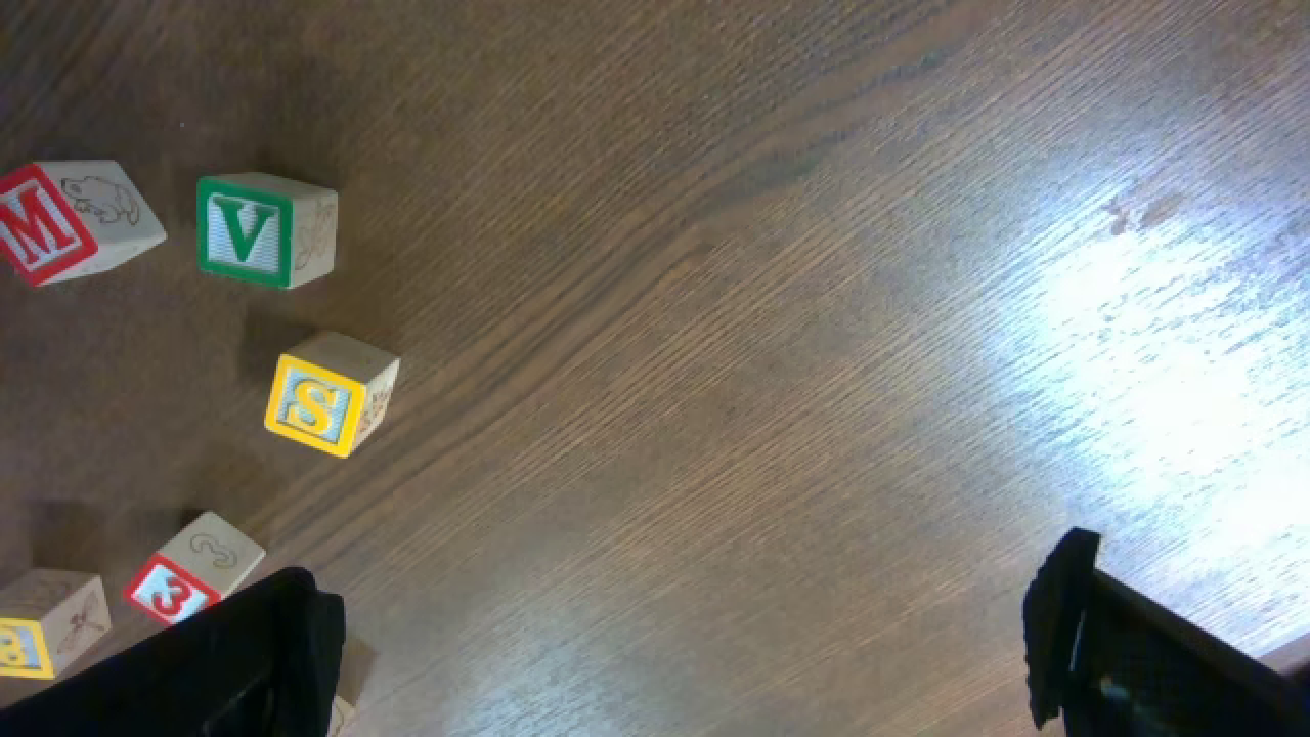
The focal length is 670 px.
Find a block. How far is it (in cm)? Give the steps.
Pixel: (78, 224)
Edge pixels: (65, 162), (89, 272)
Size in pixels = sqrt((89 - 65)^2 + (272 - 162)^2) = 113 px
Physical size: about 3.5 cm
Distance from the camera = focal length * physical size / size in pixels = 670 * 3.5 / 113 = 20.8 cm
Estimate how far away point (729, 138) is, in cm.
22.2
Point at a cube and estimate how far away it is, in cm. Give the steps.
Pixel: (334, 379)
Edge pixels: (277, 374), (385, 410)
Size in pixels = sqrt((385 - 277)^2 + (410 - 374)^2) = 114 px
Physical size: about 3.8 cm
Distance from the camera = focal length * physical size / size in pixels = 670 * 3.8 / 114 = 22.3 cm
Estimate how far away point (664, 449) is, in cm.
26.1
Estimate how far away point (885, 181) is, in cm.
22.5
